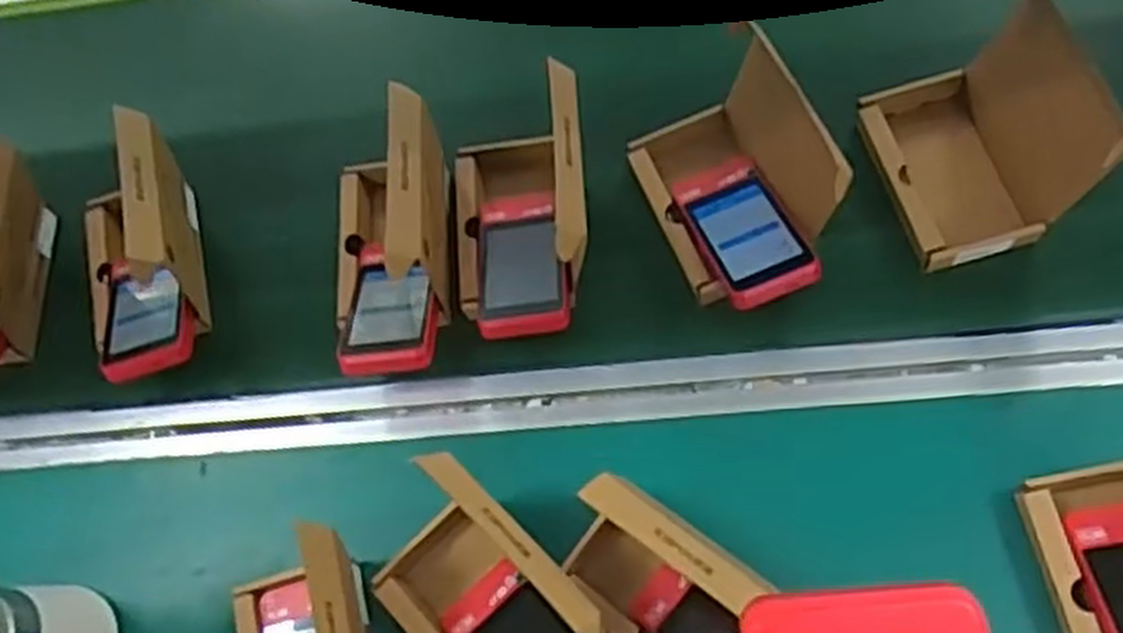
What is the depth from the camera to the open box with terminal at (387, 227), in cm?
71.1
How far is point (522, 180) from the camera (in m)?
0.661
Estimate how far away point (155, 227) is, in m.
0.696
